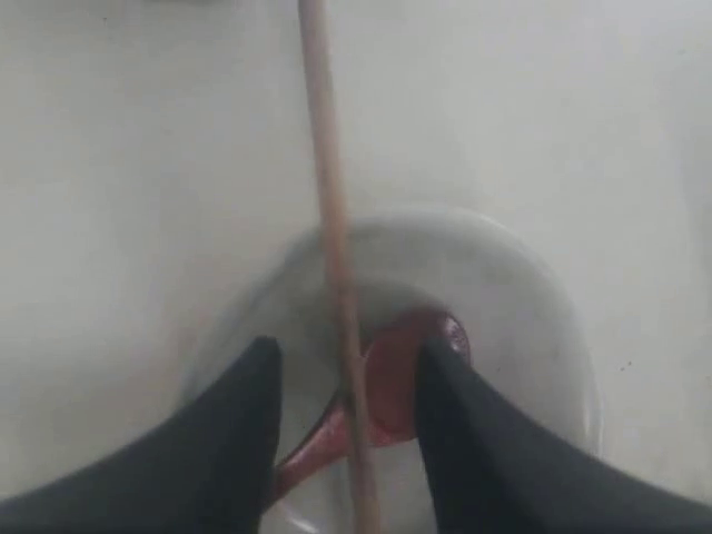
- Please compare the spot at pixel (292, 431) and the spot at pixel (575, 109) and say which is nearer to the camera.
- It's the spot at pixel (292, 431).
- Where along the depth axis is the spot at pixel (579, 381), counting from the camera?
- The depth is 227 millimetres.
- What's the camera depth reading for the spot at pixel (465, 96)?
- It's 213 millimetres away.
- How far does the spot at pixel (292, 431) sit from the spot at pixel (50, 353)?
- Estimated: 76 millimetres.
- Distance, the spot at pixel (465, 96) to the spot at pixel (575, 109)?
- Roughly 53 millimetres in a straight line.
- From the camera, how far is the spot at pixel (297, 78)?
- Somewhere near 187 millimetres.
